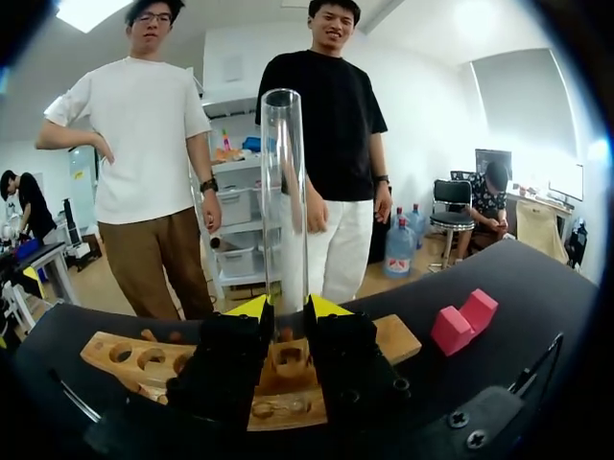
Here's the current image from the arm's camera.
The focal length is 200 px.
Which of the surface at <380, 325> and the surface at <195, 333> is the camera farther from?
The surface at <195, 333>.
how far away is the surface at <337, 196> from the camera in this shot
Approximately 69.2cm.
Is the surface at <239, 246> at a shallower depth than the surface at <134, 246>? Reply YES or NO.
NO.
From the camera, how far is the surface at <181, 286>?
Approximately 67.2cm.
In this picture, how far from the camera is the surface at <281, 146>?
Approximately 10.0cm.
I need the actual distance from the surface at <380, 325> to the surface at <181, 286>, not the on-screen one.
Approximately 76.9cm.
